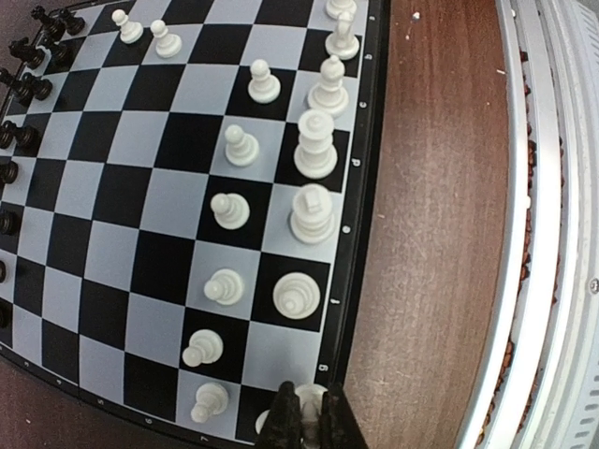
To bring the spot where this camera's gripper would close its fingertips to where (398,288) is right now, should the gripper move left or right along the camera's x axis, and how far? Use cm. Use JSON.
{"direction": "right", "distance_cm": 4.4}

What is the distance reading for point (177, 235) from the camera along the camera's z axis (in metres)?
0.140

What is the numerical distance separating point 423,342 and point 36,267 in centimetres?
22.4

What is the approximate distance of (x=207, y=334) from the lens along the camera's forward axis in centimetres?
13.1

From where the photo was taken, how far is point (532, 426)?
141 millimetres

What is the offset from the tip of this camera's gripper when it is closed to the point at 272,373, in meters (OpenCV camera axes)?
(-0.017, 0.011, 0.040)

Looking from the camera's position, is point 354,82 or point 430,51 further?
point 430,51

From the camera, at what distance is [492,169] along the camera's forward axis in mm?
160

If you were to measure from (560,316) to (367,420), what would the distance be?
0.442 feet

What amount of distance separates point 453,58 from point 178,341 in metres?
0.229

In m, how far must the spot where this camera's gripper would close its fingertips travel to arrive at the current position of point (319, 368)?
0.041

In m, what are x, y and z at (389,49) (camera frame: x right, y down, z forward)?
(0.051, -0.114, 0.168)

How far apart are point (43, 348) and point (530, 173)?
31.8cm

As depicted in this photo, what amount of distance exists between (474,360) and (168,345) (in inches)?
6.29

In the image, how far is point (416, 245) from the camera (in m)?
0.155

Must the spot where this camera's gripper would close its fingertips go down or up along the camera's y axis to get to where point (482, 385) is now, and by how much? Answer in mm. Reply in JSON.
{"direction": "down", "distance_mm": 34}

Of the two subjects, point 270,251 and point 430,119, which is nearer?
point 270,251

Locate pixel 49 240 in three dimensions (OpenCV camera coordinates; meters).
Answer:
(-0.150, 0.004, 0.140)

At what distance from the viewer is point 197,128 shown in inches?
5.73

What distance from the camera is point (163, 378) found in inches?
5.23

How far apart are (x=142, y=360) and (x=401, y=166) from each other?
0.546ft

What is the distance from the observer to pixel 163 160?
5.67 inches

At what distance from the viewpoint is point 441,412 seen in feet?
0.477

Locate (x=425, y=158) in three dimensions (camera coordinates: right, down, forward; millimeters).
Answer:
(64, -41, 160)

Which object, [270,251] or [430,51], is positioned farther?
[430,51]
